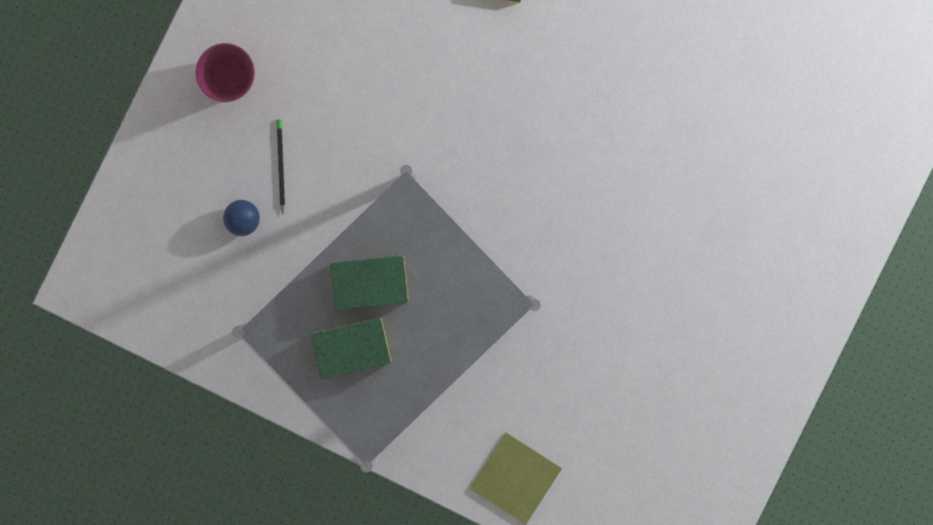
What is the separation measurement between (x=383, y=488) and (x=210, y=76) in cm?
114.4

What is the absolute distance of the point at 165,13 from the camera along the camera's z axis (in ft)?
15.36

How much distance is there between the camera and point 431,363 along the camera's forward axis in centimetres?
355.3

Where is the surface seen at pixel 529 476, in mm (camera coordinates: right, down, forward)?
(98, 332, 3837)

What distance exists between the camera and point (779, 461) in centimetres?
384.4

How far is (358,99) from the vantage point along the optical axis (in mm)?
3841

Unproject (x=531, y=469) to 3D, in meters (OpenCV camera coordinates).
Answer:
(0.100, 0.321, 3.837)

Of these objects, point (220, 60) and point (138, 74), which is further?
point (138, 74)

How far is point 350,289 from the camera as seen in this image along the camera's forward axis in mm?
3518

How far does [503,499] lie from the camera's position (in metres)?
3.84

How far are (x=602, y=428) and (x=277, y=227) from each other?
1.949ft

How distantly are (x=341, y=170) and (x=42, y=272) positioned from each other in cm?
105.3

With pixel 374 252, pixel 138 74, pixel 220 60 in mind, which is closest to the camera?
pixel 374 252

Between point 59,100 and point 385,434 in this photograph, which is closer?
point 385,434

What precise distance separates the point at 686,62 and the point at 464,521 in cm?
121.6

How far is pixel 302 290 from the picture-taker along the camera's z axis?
3.55 meters

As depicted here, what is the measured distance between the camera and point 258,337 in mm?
3553
